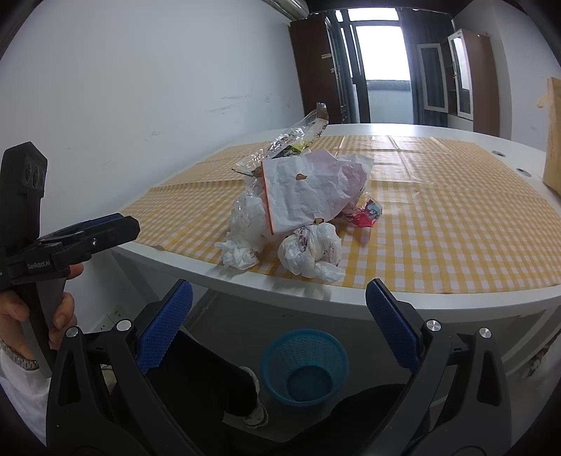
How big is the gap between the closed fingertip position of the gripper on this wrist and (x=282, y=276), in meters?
0.104

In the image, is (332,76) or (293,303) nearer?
(293,303)

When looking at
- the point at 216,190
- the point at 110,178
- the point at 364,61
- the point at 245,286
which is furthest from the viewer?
the point at 364,61

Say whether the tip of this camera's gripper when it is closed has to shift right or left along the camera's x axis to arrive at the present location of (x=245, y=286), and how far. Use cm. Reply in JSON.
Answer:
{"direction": "left", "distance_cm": 3.9}

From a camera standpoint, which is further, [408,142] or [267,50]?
[267,50]

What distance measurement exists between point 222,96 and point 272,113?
654 mm

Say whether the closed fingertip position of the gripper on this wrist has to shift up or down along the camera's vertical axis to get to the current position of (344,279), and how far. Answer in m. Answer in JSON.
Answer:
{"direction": "down", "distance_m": 0.022}

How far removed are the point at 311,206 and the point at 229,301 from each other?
106.5 centimetres

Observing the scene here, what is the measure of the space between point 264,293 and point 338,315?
0.267 feet

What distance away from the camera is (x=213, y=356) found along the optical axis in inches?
18.25

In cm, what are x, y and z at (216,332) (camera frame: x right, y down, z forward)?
(-32.2, 55.8, 95.9)

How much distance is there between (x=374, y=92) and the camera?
284.3 centimetres

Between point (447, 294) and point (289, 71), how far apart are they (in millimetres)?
2417

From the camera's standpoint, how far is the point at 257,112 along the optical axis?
145.4 cm

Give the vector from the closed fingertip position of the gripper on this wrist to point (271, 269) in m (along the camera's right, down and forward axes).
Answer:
(-0.010, 0.017, 0.115)

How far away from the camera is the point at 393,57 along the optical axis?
2.308 metres

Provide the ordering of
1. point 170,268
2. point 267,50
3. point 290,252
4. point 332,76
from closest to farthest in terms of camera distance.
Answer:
point 290,252, point 170,268, point 267,50, point 332,76

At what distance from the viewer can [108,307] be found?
1.907 feet

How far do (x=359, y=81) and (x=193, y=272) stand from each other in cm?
361.5

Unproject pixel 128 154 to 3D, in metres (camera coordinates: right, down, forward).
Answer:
(-0.582, -0.263, 0.648)

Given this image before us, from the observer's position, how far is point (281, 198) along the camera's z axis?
0.257 metres

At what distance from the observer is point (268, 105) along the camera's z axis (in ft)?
5.211

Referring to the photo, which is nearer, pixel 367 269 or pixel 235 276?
pixel 367 269

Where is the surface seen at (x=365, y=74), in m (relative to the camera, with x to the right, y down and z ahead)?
(1.383, -2.382, 2.659)

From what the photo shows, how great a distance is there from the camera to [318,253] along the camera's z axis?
0.203 m

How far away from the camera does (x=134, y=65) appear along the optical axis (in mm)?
552

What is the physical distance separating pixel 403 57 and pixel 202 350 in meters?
4.056
